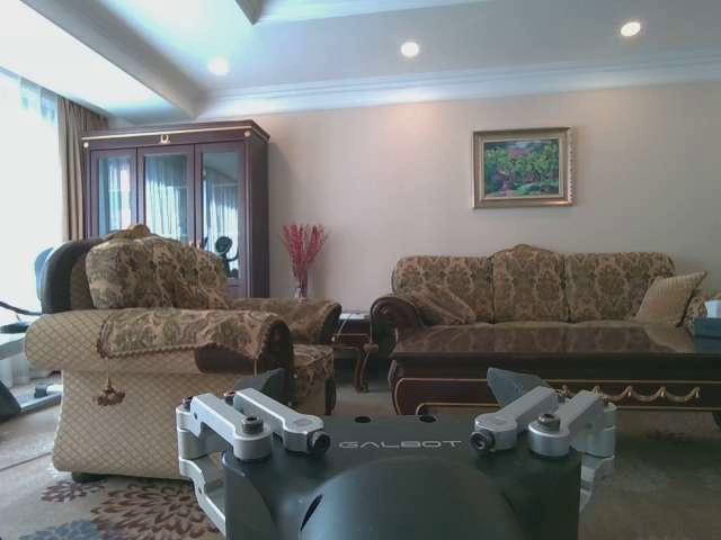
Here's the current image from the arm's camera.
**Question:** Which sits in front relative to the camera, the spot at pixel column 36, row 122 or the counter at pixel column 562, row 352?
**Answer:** The counter at pixel column 562, row 352.

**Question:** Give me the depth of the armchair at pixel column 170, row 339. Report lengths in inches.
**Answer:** 58.2 inches.

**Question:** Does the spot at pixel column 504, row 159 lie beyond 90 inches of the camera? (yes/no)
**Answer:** Yes.

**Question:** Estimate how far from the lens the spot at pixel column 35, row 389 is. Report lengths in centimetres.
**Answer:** 295.6 centimetres.

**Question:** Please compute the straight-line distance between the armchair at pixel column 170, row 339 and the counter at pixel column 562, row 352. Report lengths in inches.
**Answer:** 53.5 inches.

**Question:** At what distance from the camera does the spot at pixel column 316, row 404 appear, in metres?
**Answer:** 2.156 metres.

